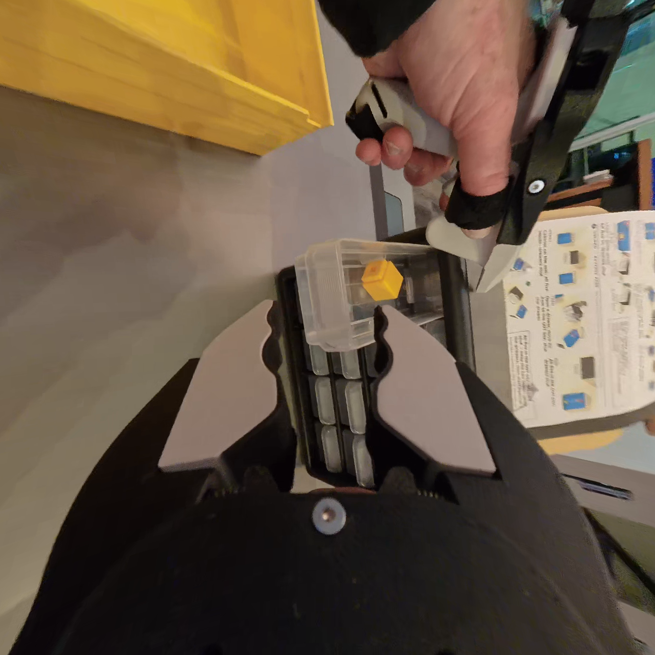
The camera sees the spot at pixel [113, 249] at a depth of 224 mm.
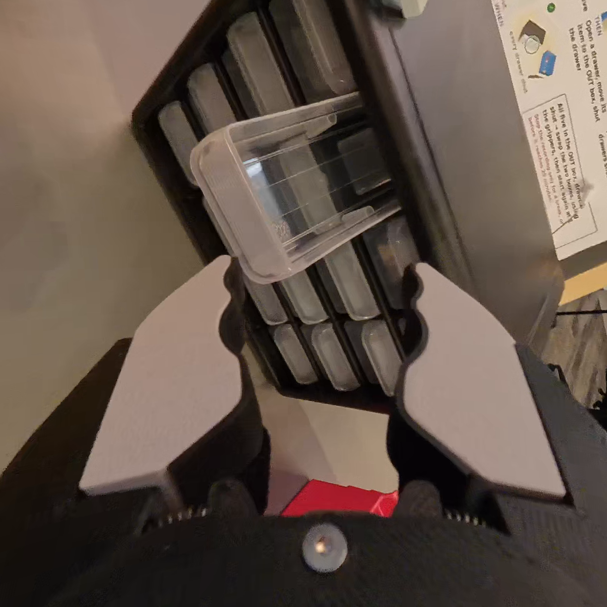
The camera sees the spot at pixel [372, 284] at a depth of 220 mm.
